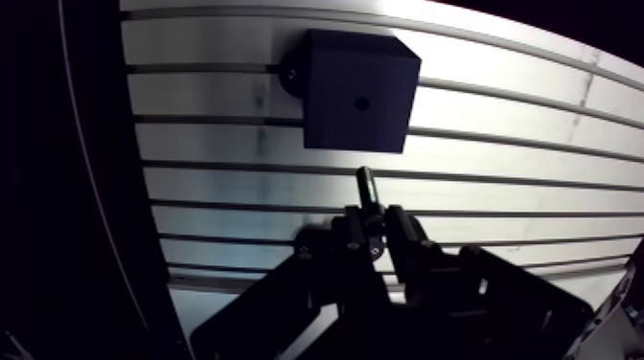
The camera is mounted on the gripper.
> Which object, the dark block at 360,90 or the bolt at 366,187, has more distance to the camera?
The dark block.
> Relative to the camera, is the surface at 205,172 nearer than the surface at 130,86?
No.
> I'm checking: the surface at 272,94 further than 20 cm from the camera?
Yes.
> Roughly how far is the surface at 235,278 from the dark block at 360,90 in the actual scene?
30.6 cm.
